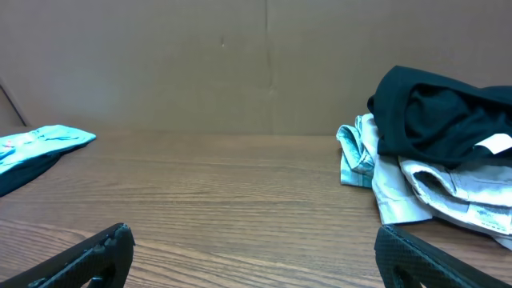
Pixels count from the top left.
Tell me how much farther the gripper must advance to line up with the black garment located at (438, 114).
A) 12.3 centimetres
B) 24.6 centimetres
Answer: B
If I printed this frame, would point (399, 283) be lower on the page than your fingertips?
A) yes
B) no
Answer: A
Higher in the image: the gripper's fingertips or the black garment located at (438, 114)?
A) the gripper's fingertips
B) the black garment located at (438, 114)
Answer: B
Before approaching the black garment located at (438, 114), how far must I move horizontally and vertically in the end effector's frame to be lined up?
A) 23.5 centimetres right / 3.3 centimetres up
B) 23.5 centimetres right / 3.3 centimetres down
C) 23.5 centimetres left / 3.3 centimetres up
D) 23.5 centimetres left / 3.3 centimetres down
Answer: B
